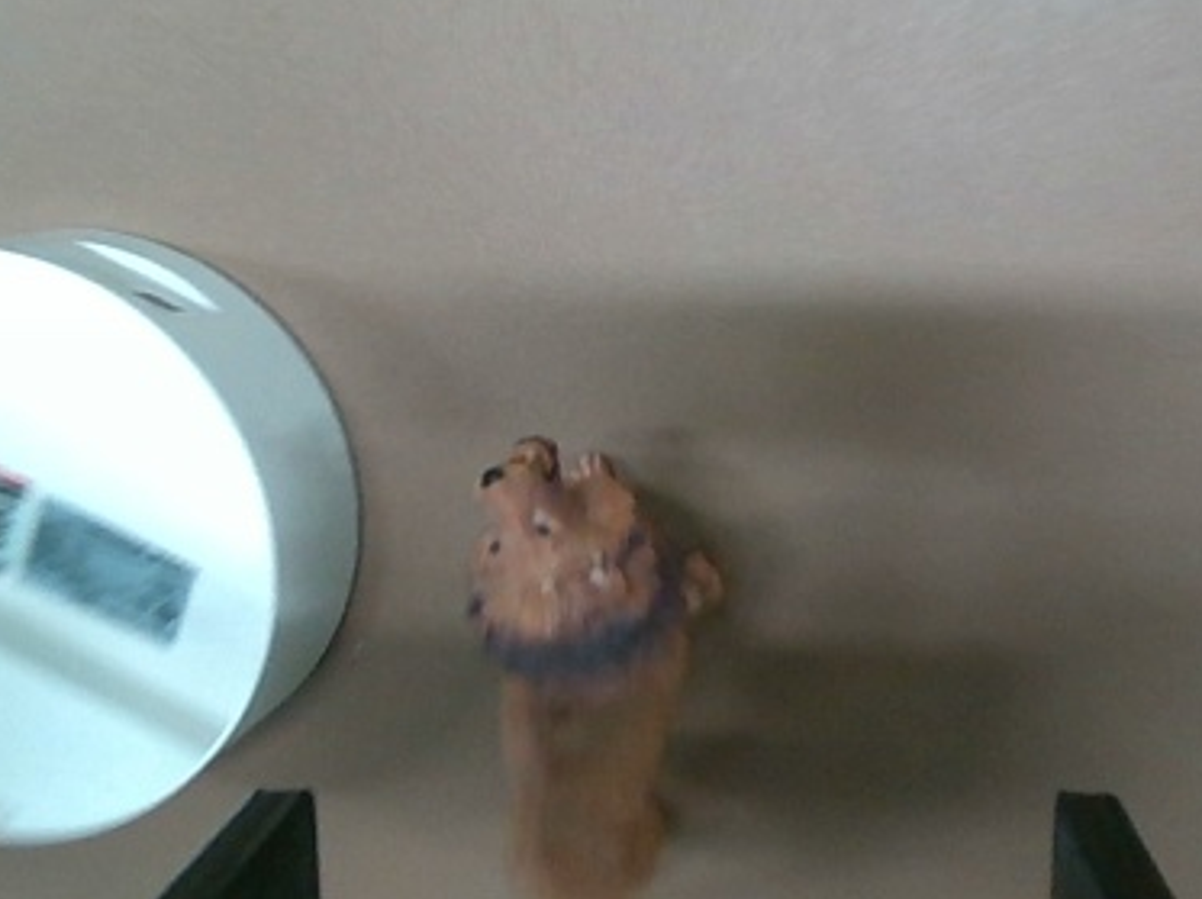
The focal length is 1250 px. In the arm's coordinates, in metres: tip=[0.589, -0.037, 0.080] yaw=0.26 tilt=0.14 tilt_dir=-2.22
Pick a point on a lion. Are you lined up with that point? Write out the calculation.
Lion: pixel (588, 671)
Where the gripper would land: (770, 569)
Gap right in the image ≈ -0.021 m
Gap up in the image ≈ 0.008 m, after correcting for the viewing angle (in raw pixels, the point is below the landing spot)
Image right, in the arm's axes = (cos(yaw), sin(yaw)) = (cos(0.26), sin(0.26)) = (0.966, 0.257)
Image up, in the arm's axes = (-sin(yaw), cos(yaw)) = (-0.257, 0.966)
Move = gap right × image right + gap up × image up = -0.021 × (0.966, 0.257) + 0.008 × (-0.257, 0.966) = (-0.022, 0.002) m
Target = tip + move = (0.589, -0.037) + (-0.022, 0.002) = (0.567, -0.035) m
Distance to move = √((-0.022)² + 0.002²) = 0.022 m
Lined up (within 0.02 m)? 0.022 ≥ 0.02, so no
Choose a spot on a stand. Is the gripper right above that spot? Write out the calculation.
Stand: pixel (20, 530)
Where the gripper would land: (770, 569)
Gap right in the image ≈ -0.146 m
Gap up in the image ≈ 0.014 m
Image right, in the arm's axes = (cos(yaw), sin(yaw)) = (cos(0.26), sin(0.26)) = (0.966, 0.257)
Image up, in the arm's axes = (-sin(yaw), cos(yaw)) = (-0.257, 0.966)
Move = gap right × image right + gap up × image up = -0.146 × (0.966, 0.257) + 0.014 × (-0.257, 0.966) = (-0.145, -0.024) m
Target = tip + move = (0.589, -0.037) + (-0.145, -0.024) = (0.444, -0.061) m
Distance to move = √((-0.145)² + (-0.024)²) = 0.147 m
Lined up (within 0.02 m)? 0.147 ≥ 0.02, so no
